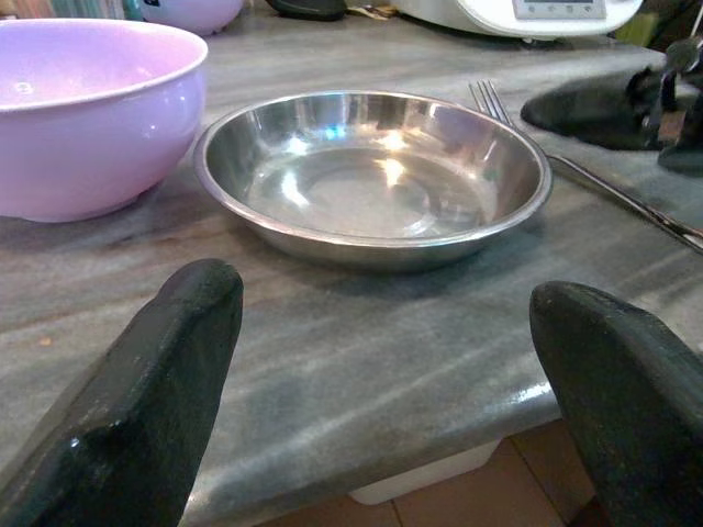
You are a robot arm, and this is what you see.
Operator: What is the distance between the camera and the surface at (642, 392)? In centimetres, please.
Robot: ~6.5 centimetres.
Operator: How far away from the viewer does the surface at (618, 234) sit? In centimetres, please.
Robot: ~20.2 centimetres.
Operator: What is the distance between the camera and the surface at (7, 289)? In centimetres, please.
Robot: ~16.2 centimetres.
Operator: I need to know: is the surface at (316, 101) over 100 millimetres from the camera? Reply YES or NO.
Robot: YES.
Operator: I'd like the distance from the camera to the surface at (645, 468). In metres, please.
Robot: ~0.064 metres.
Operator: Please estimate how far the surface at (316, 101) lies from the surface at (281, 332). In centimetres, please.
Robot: ~14.9 centimetres.
